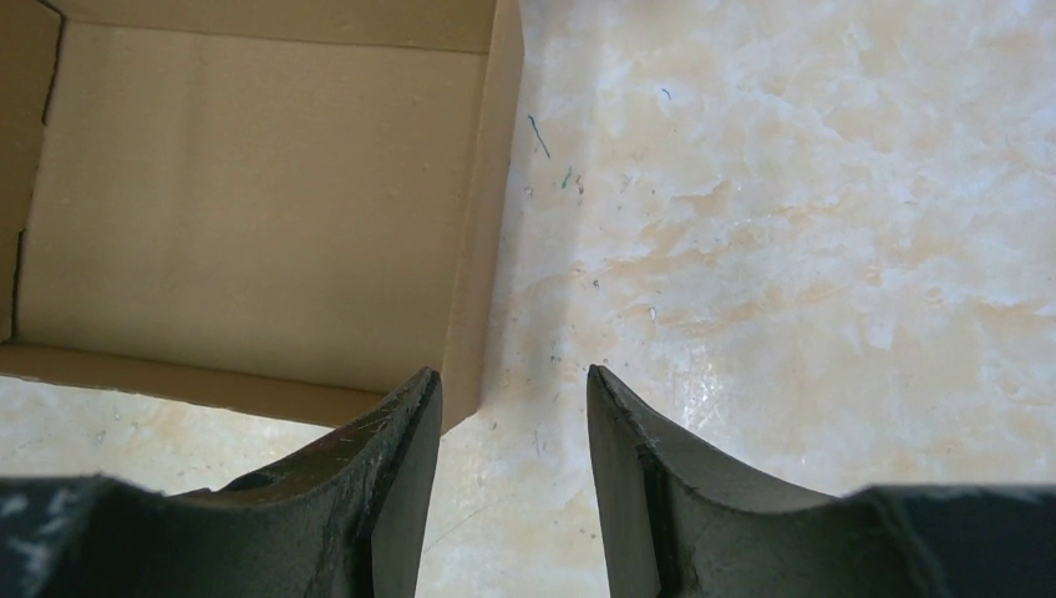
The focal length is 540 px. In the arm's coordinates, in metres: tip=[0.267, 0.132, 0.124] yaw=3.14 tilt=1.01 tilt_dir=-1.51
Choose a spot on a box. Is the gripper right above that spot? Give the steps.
Box: at (254, 146)
Going straight down, the gripper lands at: (540, 376)
Offset right in the image ≈ -0.149 m
Offset up in the image ≈ 0.118 m
Image right, in the arm's axes = (cos(yaw), sin(yaw)) = (cos(3.14), sin(3.14)) = (-1.000, 0.002)
Image up, in the arm's axes = (-sin(yaw), cos(yaw)) = (-0.002, -1.000)
Move = offset right · image right + offset up · image up = -0.149 · (-1.000, 0.002) + 0.118 · (-0.002, -1.000) = (0.149, -0.118) m
New position = tip + move = (0.267, 0.132) + (0.149, -0.118) = (0.416, 0.014) m
Distance to move = √(0.149² + (-0.118)²) = 0.190 m
Lined up (within 0.02 m)? 0.190 ≥ 0.02, so no
